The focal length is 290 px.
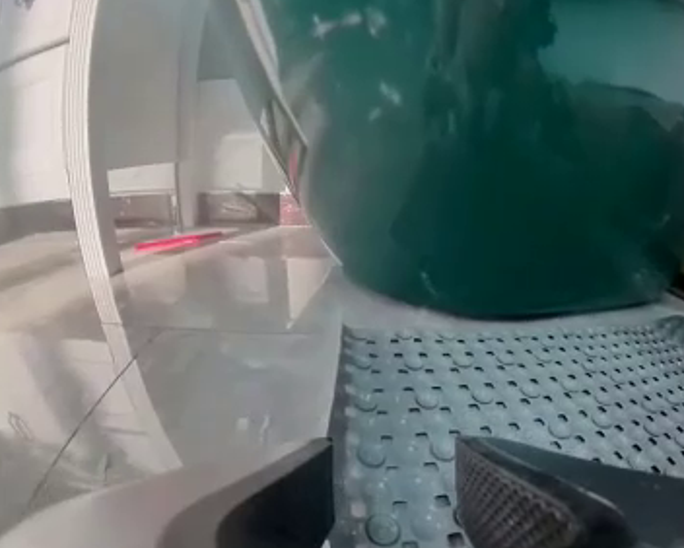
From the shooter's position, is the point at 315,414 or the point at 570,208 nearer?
the point at 315,414

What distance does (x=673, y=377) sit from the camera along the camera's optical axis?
0.223 m

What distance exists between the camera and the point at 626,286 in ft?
1.294

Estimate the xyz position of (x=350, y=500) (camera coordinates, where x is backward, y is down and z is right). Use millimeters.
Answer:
(-160, 144, 0)

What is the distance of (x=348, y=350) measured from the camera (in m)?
0.321

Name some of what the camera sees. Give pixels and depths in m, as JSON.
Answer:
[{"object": "large green translucent tub", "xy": [461, 53], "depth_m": 0.227}]

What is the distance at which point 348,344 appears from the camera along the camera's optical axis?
1.091ft

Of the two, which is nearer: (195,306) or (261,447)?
(261,447)

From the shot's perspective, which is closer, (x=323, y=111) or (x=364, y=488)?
(x=364, y=488)

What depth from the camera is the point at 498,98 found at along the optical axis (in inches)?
9.58

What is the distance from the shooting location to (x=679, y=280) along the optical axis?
532 millimetres

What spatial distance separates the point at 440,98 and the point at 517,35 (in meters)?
0.097

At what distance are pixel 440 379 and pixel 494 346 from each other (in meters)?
0.100

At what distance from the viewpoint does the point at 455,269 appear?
0.362 metres

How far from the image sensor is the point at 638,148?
25.3 cm

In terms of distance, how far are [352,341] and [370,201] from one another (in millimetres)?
172

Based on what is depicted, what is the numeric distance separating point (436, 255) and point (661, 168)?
374 millimetres

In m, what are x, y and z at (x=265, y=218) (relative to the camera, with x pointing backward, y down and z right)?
(-0.925, -0.171, -0.239)
